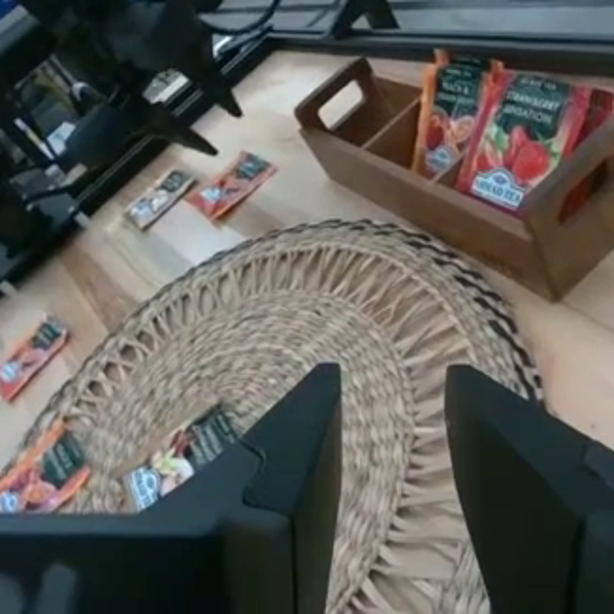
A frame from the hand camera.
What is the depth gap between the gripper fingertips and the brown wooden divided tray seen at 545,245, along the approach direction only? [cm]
17.9 cm.

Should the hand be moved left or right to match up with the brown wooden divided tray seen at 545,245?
Right.

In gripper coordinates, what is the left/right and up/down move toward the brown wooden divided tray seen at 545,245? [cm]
Right by 8.8 cm, down by 3.2 cm.

